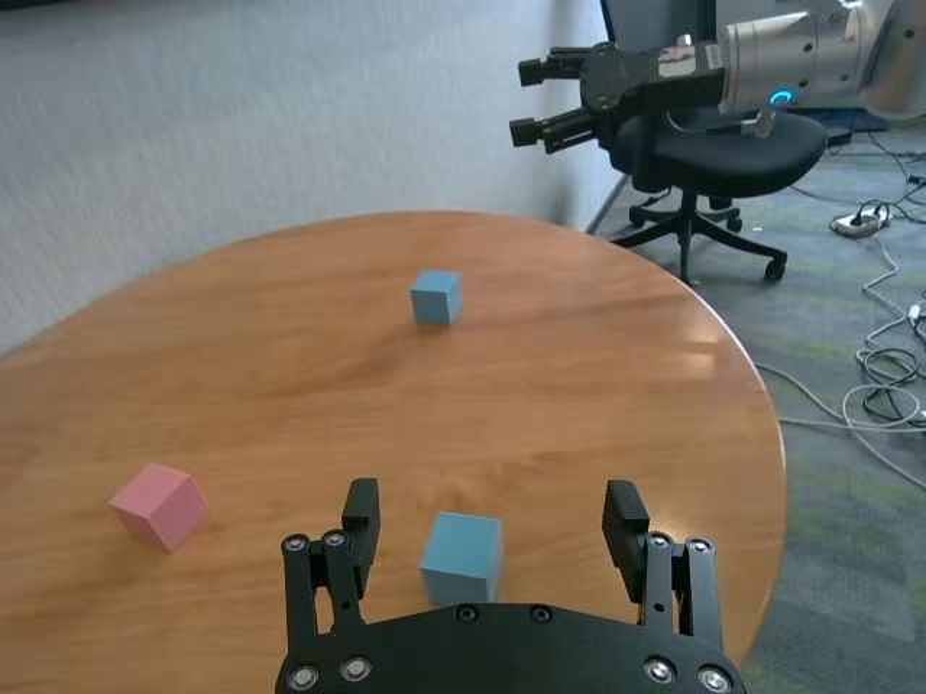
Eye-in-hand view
**Question:** If I drew a straight line from the light blue block at column 436, row 289 to the pink cube at column 159, row 506, how long would it be? Use cm.
**Answer:** 23.6 centimetres

**Question:** Looking at the pink cube at column 159, row 506, how wide is it? Use cm.
**Answer:** 4.3 centimetres

